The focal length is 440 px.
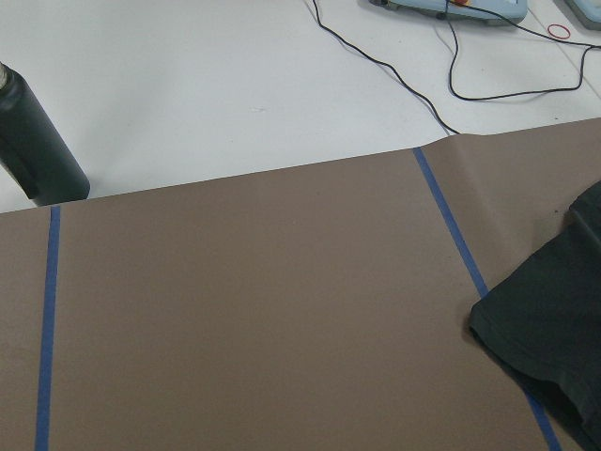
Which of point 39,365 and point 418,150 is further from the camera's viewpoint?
point 418,150

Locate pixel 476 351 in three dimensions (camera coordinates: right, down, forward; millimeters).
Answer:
(159, 112, 395)

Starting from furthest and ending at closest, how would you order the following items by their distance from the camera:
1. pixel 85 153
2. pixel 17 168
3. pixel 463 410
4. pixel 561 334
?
pixel 85 153 > pixel 17 168 > pixel 561 334 > pixel 463 410

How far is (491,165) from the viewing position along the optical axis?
50.1 cm

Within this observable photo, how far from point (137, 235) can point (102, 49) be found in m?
0.452

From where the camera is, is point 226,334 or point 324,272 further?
point 324,272

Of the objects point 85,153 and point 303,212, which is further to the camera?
point 85,153

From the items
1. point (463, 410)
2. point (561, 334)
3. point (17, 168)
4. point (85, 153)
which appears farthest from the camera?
point (85, 153)

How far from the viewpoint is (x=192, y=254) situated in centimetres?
43.3

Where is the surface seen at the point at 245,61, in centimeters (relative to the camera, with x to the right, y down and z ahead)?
(-9.2, -27.8, 72.9)

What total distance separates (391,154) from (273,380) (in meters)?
0.282

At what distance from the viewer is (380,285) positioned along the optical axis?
42.4 cm

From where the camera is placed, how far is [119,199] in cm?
46.3

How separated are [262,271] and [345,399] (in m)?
0.140

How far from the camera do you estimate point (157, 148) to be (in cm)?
62.6

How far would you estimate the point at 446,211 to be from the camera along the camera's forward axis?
18.44 inches

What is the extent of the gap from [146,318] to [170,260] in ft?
0.198

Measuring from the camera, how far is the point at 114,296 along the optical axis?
409mm

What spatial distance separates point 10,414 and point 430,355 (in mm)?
358

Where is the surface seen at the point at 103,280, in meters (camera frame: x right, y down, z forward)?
(-0.188, 0.050, 0.416)

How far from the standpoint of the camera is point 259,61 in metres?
0.730

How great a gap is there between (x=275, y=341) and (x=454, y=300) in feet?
0.573

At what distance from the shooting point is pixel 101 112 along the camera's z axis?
25.88 inches
